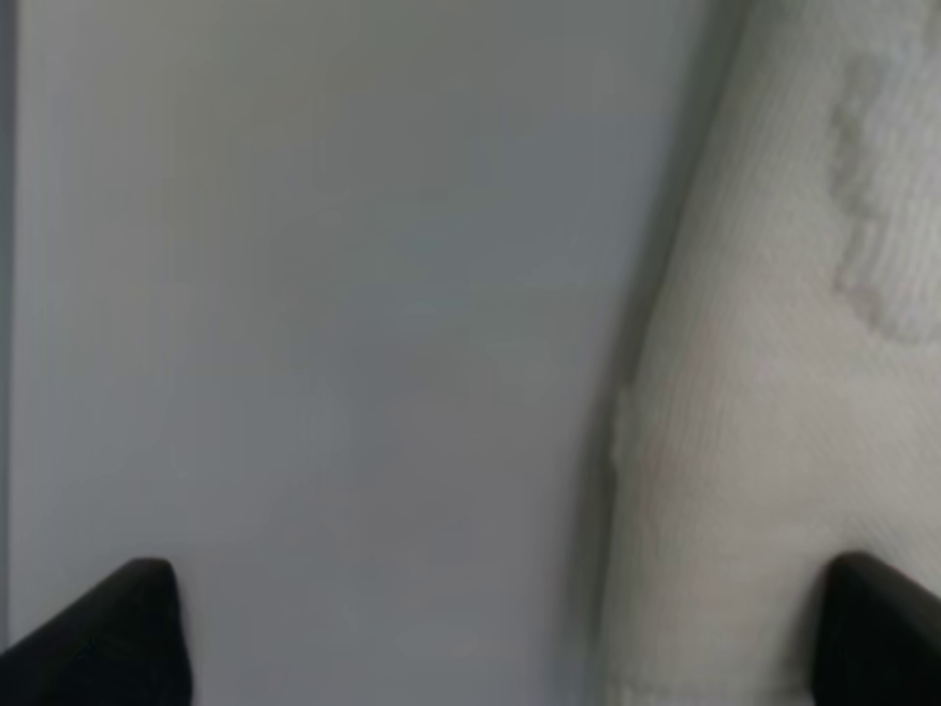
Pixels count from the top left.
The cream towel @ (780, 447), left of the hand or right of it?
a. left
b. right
b
